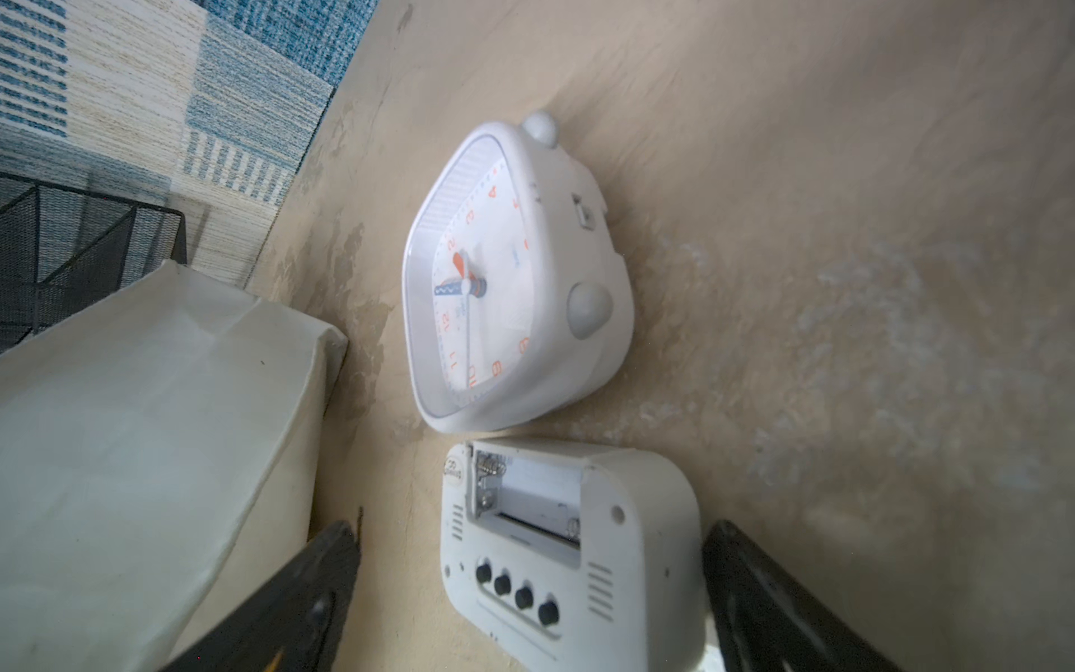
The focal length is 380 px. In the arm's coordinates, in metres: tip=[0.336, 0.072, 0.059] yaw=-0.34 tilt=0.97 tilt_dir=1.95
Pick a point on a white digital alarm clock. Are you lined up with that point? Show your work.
White digital alarm clock: at (571, 553)
Going straight down, the gripper lands at: (579, 531)
Offset right in the picture ≈ -0.002 m
Offset up in the picture ≈ -0.005 m
Picture right, in the arm's axes = (cos(yaw), sin(yaw)) = (cos(-0.34), sin(-0.34)) = (0.943, -0.333)
Picture up, in the arm's axes = (-sin(yaw), cos(yaw)) = (0.333, 0.943)
Move = offset right × picture right + offset up × picture up = -0.002 × (0.943, -0.333) + (-0.005) × (0.333, 0.943) = (-0.004, -0.004) m
Goal = tip + move = (0.336, 0.072) + (-0.004, -0.004) = (0.332, 0.068) m
Distance to move = √((-0.004)² + (-0.004)²) = 0.006 m
Lined up (within 0.02 m)? 0.006 < 0.02, so yes
